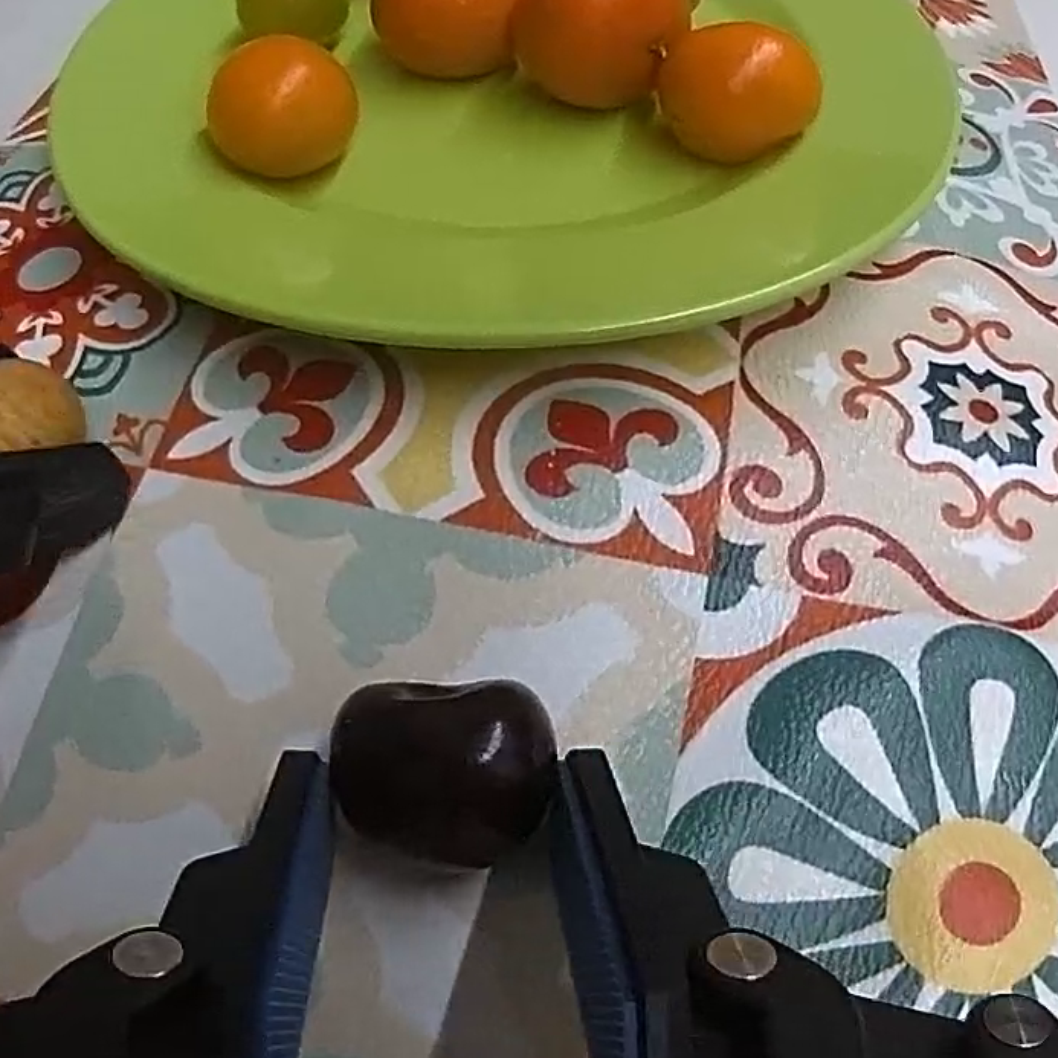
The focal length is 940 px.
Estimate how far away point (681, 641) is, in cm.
14.0
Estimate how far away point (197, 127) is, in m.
0.199
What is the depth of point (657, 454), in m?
0.156
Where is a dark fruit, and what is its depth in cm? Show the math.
Position in the image: (440, 770)
Edges: (329, 777), (558, 773)
Span in the image = √((558 - 329)² + (777 - 773)²) = 229 px
Physical span ≈ 2.9 cm
Distance = focal length × physical span / span in the image = 940 × 2.9 / 229 = 11.9 cm
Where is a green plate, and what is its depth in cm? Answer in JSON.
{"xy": [483, 212], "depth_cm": 18.4}
